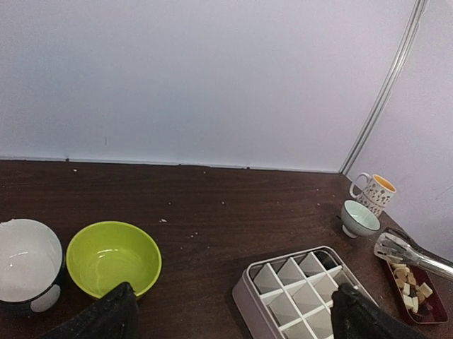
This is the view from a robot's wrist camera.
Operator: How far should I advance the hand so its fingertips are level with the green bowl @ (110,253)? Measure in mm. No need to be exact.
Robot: 145 millimetres
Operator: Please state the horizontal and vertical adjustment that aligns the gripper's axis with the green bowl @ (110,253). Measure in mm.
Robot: 164 millimetres to the left, 121 millimetres down
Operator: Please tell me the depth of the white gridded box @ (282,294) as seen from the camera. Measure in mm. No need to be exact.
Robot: 274 millimetres
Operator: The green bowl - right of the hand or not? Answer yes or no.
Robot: no
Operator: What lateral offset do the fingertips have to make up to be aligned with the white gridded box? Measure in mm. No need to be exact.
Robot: 60 millimetres to the right
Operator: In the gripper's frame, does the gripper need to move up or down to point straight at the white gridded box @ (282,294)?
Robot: down
